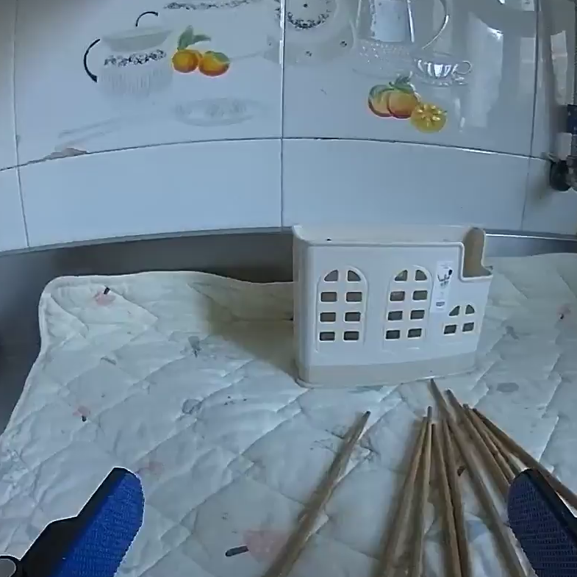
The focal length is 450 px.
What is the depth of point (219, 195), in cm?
49.9
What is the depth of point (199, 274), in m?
0.501
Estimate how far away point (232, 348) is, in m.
0.489
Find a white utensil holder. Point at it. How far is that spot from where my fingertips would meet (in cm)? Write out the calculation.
Where the fingertips would meet: pixel (324, 463), depth ≈ 13.1 cm
White utensil holder: pixel (388, 306), depth ≈ 40.4 cm
Ahead = object depth - fingertip depth = 40.4 - 13.1 = 27.3 cm
Right of the fingertips ≈ 5.7 cm
Down from the fingertips ≈ -7.0 cm
Distance = √(ahead² + right² + down²) = √(27.3² + 5.7² + (-7.0)²) = 28.8 cm
